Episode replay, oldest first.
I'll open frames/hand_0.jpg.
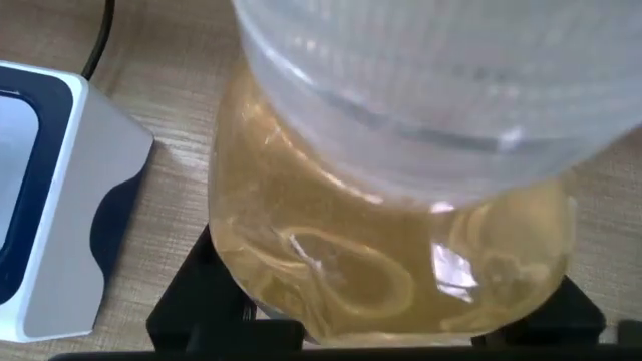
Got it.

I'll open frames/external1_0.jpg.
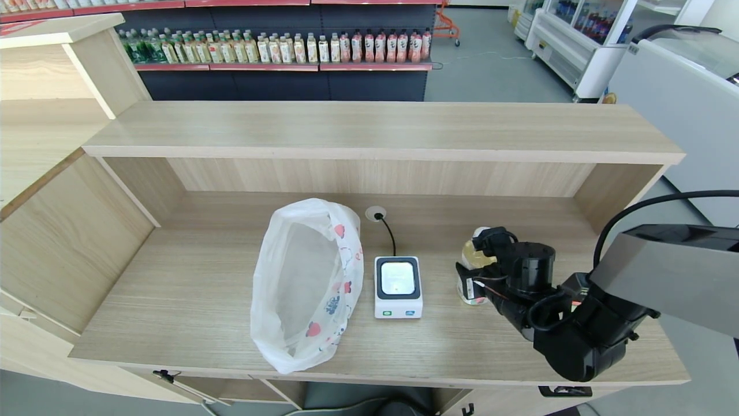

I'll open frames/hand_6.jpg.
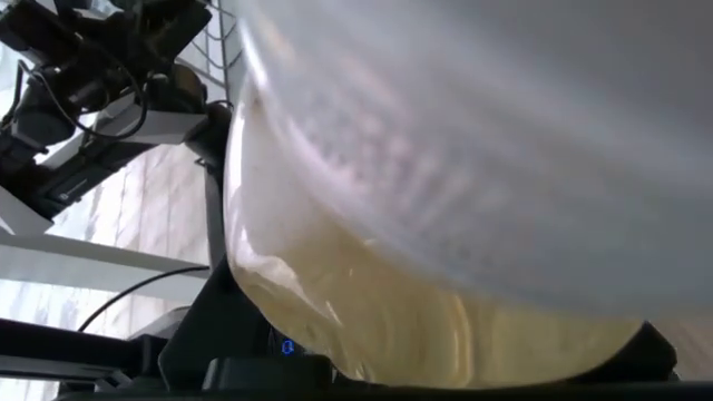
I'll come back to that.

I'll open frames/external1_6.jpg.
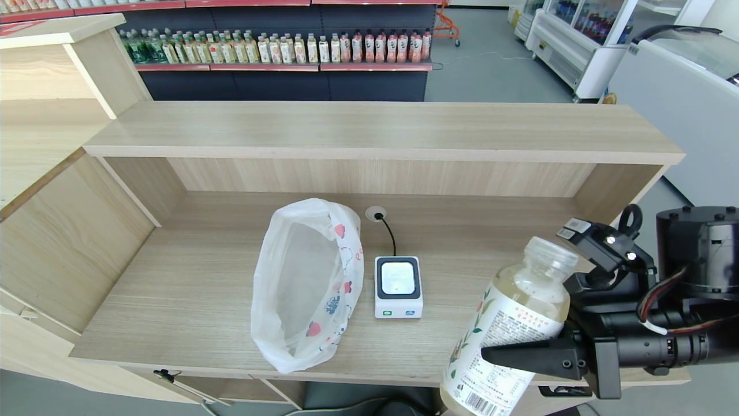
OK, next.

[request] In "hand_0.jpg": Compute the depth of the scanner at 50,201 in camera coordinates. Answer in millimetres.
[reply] about 119 mm
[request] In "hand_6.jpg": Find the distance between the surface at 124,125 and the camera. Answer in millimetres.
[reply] about 482 mm
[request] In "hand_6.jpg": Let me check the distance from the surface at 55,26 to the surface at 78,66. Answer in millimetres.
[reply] about 44 mm
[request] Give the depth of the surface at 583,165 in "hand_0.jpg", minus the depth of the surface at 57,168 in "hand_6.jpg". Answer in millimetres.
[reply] -283 mm
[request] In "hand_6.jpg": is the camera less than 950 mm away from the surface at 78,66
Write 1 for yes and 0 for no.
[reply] 1
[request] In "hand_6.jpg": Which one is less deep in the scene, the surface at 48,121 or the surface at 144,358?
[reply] the surface at 144,358
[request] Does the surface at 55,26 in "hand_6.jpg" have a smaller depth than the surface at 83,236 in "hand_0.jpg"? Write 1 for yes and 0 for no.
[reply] 0
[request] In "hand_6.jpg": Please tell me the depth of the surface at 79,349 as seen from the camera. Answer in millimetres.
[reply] about 308 mm
